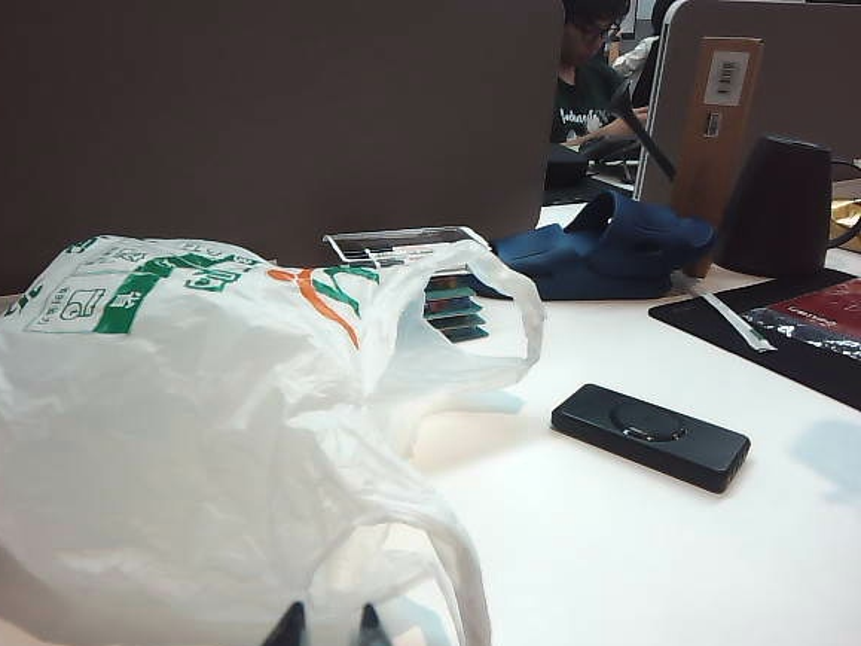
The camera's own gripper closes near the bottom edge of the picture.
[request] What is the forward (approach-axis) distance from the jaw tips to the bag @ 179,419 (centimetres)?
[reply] 22.6
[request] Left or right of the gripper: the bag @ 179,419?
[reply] left
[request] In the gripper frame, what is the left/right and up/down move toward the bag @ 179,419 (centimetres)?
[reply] 10.7 to the left, 11.8 down
